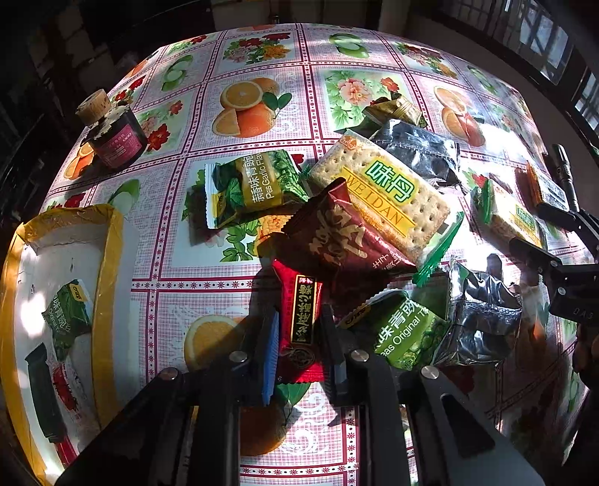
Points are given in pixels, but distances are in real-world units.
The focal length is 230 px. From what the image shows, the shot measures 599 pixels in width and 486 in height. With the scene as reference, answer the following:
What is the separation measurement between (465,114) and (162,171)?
1.121ft

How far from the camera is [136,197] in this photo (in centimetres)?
16.4

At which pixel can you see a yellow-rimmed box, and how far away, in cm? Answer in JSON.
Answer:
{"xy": [108, 254], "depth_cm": 10.7}

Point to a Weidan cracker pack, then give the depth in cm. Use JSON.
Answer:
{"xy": [385, 194], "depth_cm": 13.1}

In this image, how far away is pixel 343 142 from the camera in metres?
0.143

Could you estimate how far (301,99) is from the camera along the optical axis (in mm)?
197

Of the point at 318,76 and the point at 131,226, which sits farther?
the point at 318,76

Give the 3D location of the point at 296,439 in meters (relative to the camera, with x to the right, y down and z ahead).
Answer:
(-0.001, 0.107, 0.099)

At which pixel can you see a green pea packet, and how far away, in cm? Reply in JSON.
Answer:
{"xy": [250, 187], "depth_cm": 14.4}

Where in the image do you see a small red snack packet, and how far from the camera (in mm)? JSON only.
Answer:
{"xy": [300, 329], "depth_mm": 113}

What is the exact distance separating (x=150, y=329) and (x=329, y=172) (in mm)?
158

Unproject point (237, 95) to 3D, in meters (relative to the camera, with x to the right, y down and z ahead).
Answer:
(-0.067, -0.170, 0.201)

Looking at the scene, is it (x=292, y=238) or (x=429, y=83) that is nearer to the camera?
(x=292, y=238)

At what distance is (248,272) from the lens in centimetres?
14.0

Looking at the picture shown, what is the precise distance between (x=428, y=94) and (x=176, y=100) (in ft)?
0.997

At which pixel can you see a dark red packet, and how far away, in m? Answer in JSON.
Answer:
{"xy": [337, 239], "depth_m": 0.113}

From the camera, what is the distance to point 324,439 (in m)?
0.099

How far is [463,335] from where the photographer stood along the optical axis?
0.101 m

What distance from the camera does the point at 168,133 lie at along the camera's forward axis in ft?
0.650

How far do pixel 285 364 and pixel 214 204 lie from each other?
0.358 ft

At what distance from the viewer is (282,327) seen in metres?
0.113

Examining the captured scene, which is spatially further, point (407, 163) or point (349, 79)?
point (349, 79)
